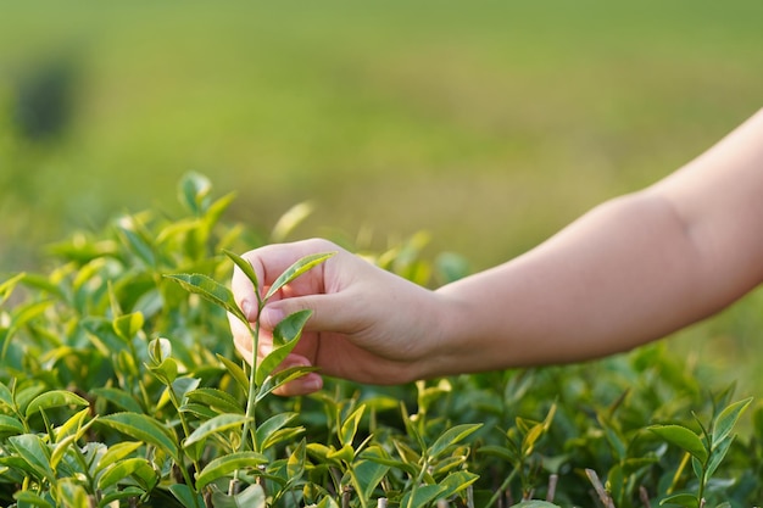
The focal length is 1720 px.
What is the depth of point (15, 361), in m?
1.477
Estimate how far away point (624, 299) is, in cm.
158.5
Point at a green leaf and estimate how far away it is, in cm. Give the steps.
Location: (209, 291)
Endpoints: (166, 274), (248, 321)
Size in the image = √((248 − 166)² + (321 − 274)²) = 95 px
True size ≈ 6.6 cm
Depth = focal length × true size ÷ size in the image = 1720 × 6.6 ÷ 95 = 119.5 cm
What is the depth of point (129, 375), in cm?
143.7
